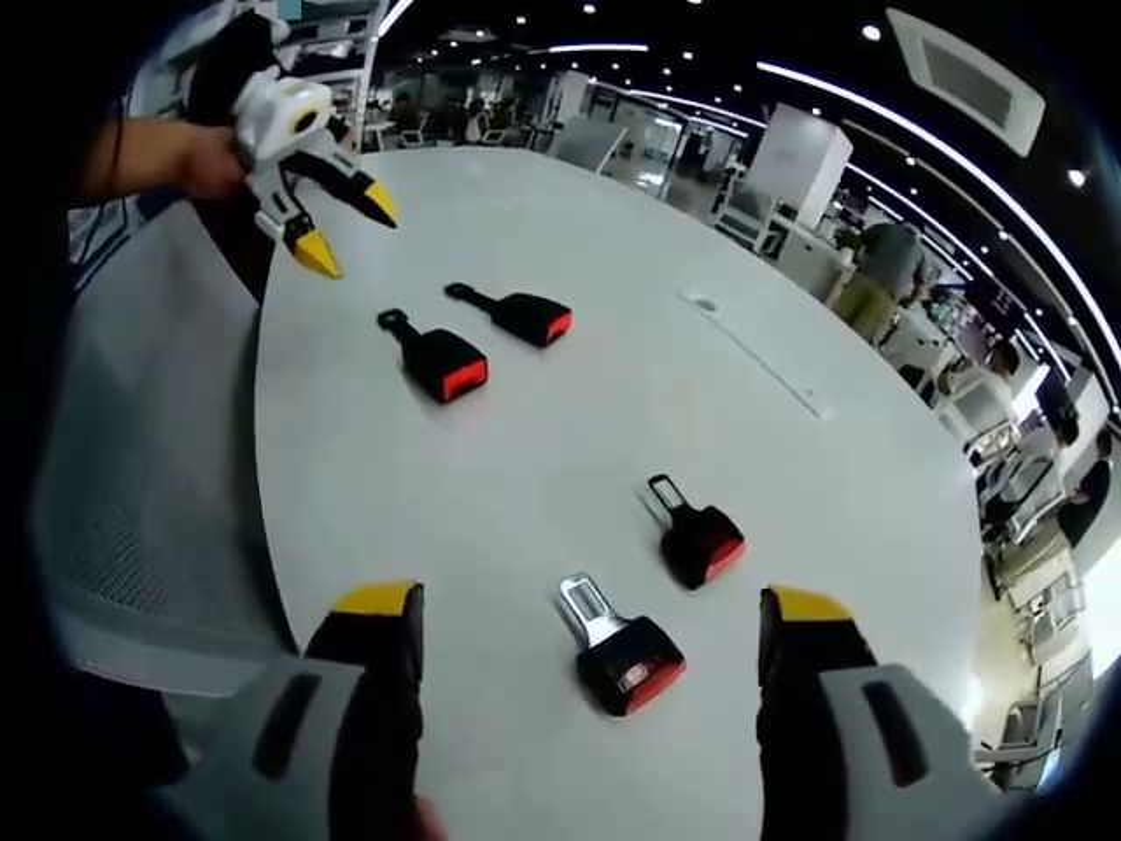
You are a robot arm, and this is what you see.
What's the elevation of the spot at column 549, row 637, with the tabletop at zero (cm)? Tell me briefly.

It's 0.0 cm up.

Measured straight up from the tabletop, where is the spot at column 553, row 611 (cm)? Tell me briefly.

Its height is 0.0 cm.

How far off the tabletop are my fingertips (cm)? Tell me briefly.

The drop is 9.4 cm.

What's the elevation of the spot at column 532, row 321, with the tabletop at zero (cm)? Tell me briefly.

Its height is 2.5 cm.

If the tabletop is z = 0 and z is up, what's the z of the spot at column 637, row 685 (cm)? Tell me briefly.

Its height is 3.1 cm.

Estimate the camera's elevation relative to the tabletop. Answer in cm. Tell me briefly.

It's 22.4 cm up.

